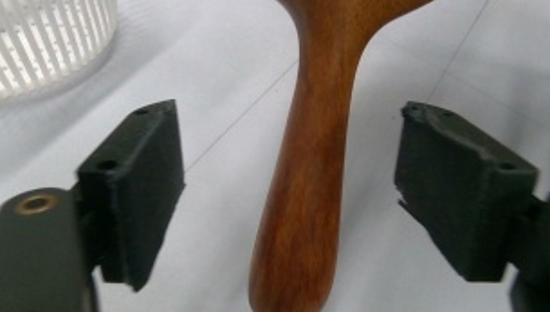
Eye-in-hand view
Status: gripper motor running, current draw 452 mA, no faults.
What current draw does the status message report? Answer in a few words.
452 mA
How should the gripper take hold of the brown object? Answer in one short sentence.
Close the jaws evenly on both sides of its smooth, rounded handle.
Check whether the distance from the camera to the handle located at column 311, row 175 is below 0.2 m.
Yes.
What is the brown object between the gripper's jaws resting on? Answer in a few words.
On a white surface
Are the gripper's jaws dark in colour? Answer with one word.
Yes
